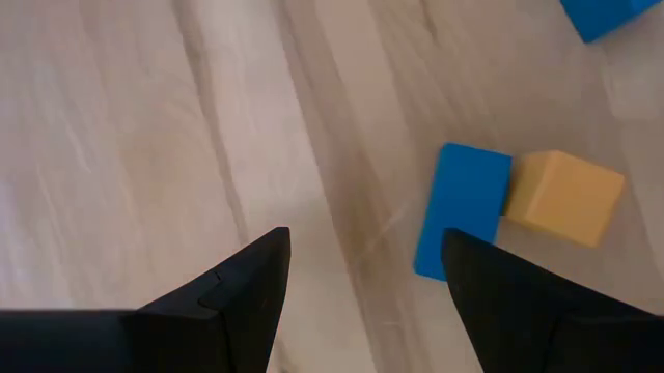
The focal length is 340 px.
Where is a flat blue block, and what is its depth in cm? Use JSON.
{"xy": [461, 210], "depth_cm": 14.6}
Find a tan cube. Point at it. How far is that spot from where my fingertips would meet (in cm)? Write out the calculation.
Where the fingertips would meet: at (365, 248), depth ≈ 11.0 cm
Tan cube: at (565, 196), depth ≈ 12.9 cm
Forward = object depth - fingertip depth = 12.9 - 11.0 = 1.9 cm
Right of the fingertips ≈ 7.9 cm
Down from the fingertips ≈ -1.6 cm
Straight-line distance = √(forward² + right² + down²) = √(1.9² + 7.9² + (-1.6)²) = 8.3 cm
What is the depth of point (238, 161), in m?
0.164
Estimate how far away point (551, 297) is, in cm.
6.2
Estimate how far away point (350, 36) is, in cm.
16.0
